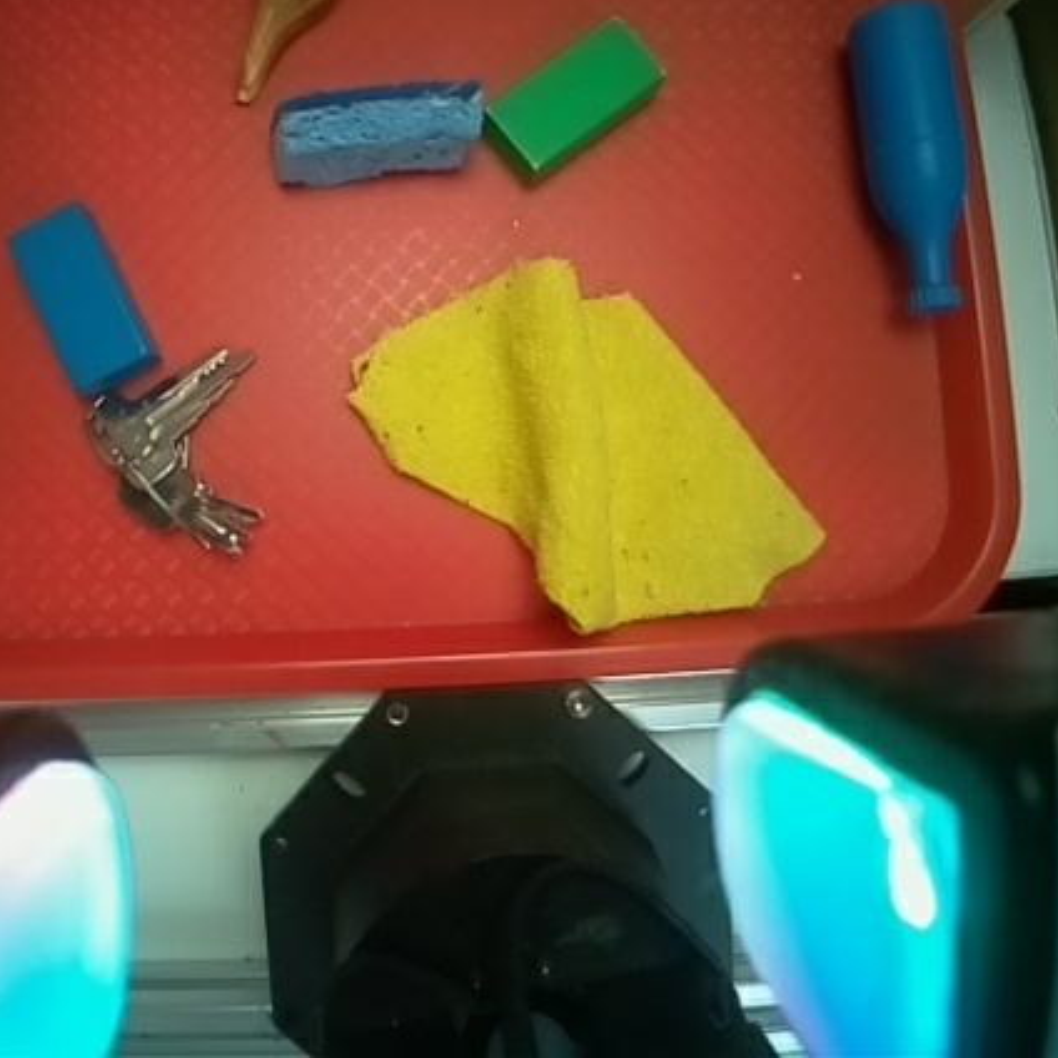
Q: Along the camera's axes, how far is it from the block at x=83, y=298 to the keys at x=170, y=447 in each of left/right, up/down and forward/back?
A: right by 3.0 cm, down by 5.1 cm and forward by 0.3 cm
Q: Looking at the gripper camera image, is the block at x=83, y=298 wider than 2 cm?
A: yes
